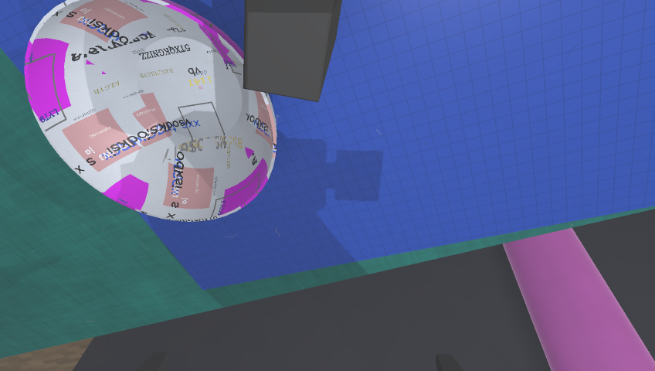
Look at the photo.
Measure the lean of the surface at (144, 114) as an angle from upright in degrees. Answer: 45
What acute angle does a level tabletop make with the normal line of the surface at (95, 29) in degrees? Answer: 33
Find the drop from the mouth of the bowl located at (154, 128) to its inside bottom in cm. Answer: 4.6
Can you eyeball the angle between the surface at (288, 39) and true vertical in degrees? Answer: 90
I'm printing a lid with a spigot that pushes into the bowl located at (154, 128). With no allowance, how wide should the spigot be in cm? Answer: 12.0
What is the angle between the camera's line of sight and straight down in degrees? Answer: 37
